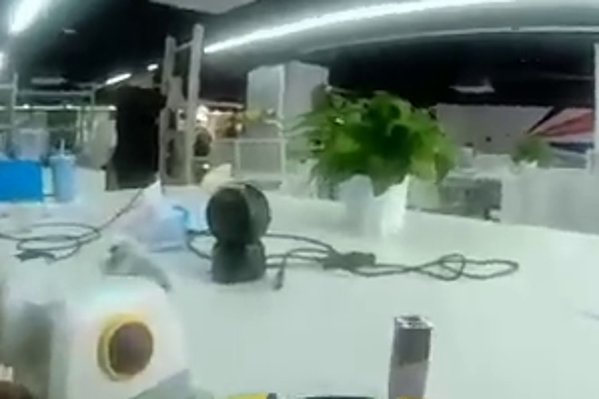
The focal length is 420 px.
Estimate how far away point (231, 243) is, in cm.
58.5
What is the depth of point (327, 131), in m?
0.892
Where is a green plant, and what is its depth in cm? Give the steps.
Location: (383, 139)
Edge pixels: (376, 93), (376, 193)
Size in pixels = 193 - 93 = 100 px
Real size ~ 22.3 cm
Distance from the camera = focal length * real size / size in pixels = 420 * 22.3 / 100 = 93.7 cm
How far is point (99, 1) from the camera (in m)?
3.648
